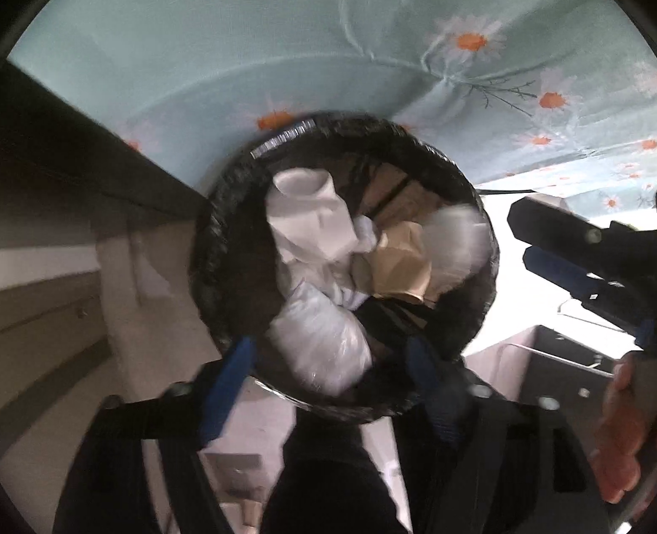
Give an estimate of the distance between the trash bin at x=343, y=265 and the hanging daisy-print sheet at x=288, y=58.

approx. 209 millimetres

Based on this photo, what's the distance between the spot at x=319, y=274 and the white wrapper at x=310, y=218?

approx. 62 millimetres

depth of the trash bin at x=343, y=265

approx. 273 millimetres

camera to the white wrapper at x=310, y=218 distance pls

approx. 227 millimetres

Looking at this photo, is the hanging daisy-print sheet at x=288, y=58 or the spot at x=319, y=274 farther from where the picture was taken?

the spot at x=319, y=274

